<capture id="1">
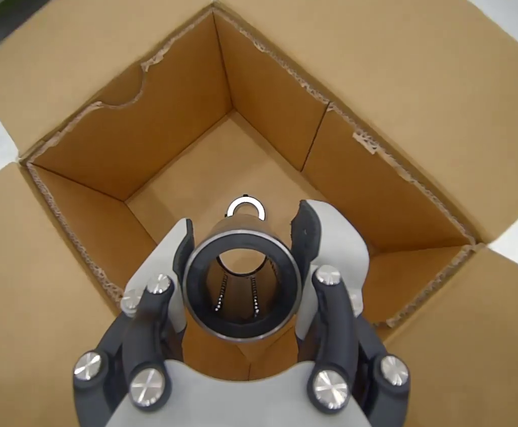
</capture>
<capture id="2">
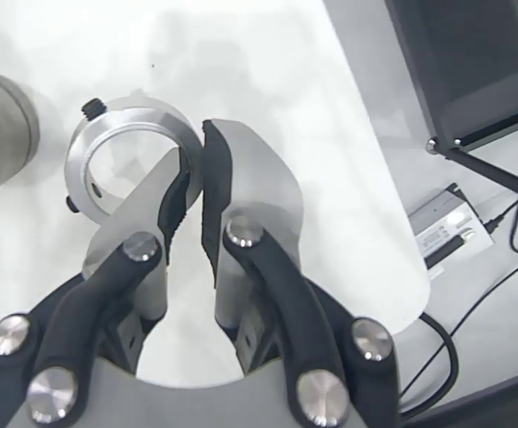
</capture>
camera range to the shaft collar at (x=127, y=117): 11.4 cm
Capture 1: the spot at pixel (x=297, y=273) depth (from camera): 10.2 cm
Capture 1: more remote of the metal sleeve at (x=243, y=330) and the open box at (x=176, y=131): the open box
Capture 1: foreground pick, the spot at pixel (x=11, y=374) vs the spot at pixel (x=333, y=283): the spot at pixel (x=333, y=283)
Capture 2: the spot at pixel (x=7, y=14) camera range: 11.9 cm
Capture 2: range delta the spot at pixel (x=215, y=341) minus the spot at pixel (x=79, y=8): 9.0 cm
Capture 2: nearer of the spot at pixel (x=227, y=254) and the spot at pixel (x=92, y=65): the spot at pixel (x=227, y=254)
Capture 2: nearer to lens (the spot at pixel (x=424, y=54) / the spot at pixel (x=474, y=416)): the spot at pixel (x=424, y=54)
